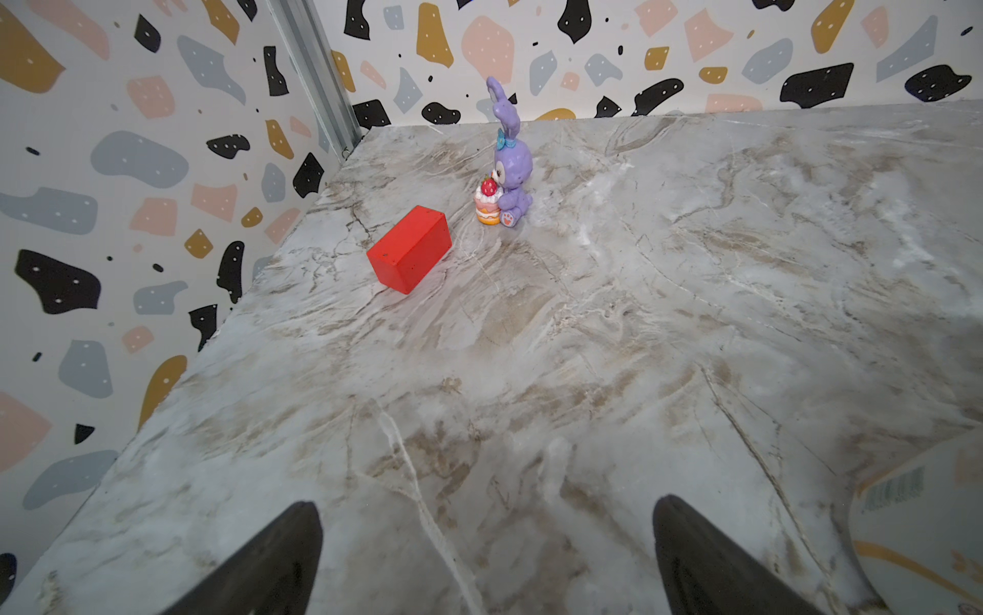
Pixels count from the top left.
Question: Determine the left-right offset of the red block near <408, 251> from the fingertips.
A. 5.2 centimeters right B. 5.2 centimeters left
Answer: B

